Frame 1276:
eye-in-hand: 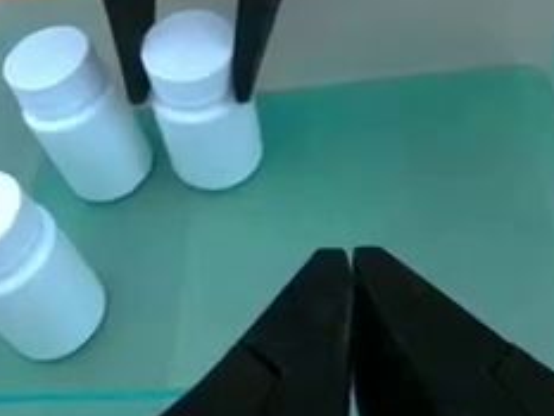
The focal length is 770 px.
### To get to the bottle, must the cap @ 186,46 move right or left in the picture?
left

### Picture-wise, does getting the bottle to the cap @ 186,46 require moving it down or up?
up

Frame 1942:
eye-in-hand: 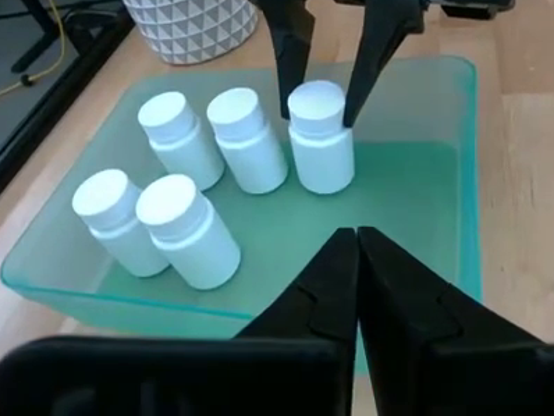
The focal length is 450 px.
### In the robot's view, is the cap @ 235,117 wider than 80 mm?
no

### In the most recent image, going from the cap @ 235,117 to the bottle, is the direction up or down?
down

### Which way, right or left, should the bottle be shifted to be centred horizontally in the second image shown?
right

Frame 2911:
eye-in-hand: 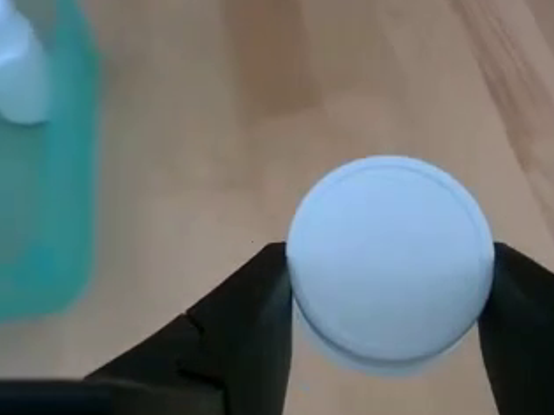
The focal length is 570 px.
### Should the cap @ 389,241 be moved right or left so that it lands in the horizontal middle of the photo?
left

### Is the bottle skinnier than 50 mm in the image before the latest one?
yes

